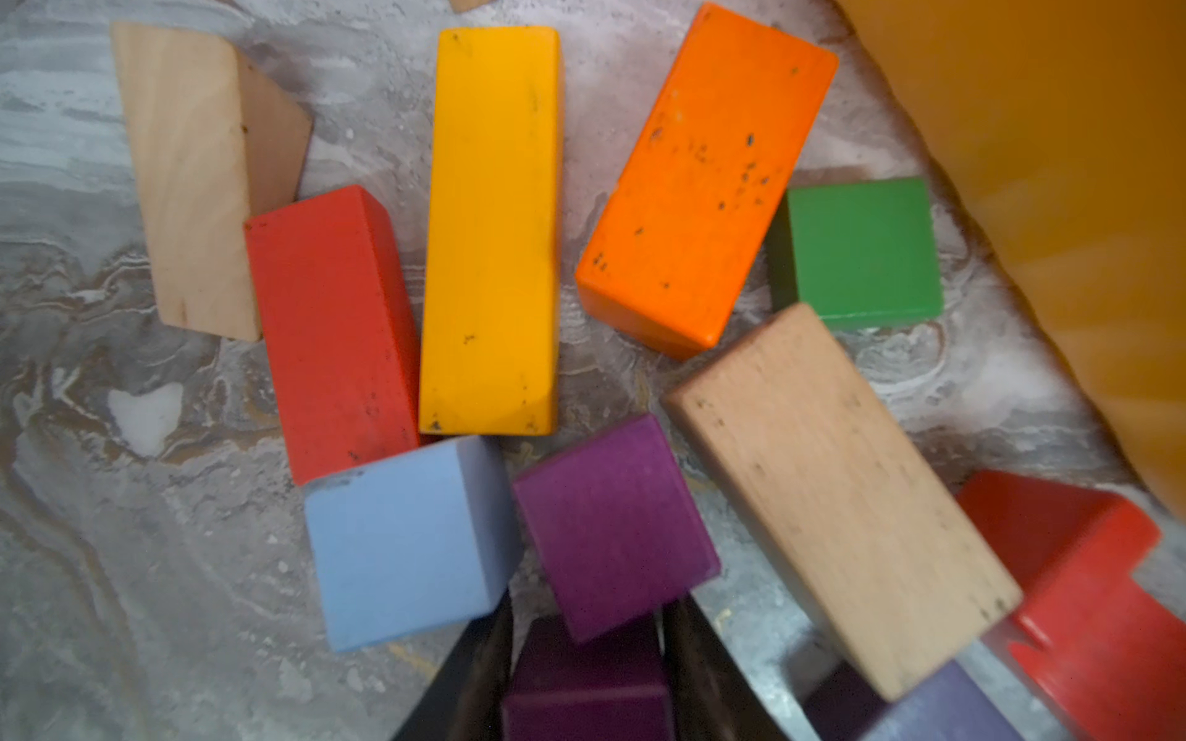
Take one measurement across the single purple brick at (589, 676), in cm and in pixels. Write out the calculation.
Physical size ≈ 2.8 cm
Opposite edges: (511, 676), (668, 676)
Size in the image = 668 - 511 = 157 px
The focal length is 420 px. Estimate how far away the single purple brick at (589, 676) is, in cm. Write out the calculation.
Distance from the camera = focal length · physical size / size in the image = 420 · 2.8 / 157 = 7.5 cm
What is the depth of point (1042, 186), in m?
0.078
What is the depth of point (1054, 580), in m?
0.071
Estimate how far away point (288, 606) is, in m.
0.104
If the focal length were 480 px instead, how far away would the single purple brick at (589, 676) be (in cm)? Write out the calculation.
Distance from the camera = focal length · physical size / size in the image = 480 · 2.8 / 157 = 8.6 cm
